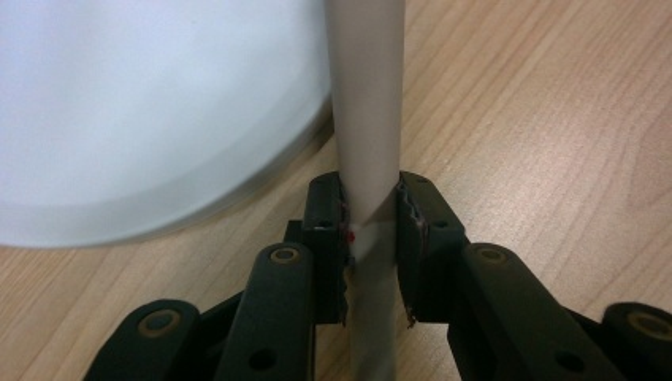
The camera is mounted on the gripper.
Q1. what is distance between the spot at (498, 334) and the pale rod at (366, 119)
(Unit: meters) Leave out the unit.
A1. 0.049

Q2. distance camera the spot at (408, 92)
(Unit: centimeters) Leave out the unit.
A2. 11.8

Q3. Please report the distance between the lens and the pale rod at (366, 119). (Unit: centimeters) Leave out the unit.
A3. 7.8

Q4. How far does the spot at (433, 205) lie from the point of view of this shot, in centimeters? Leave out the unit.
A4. 8.1

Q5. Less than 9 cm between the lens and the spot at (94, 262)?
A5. no

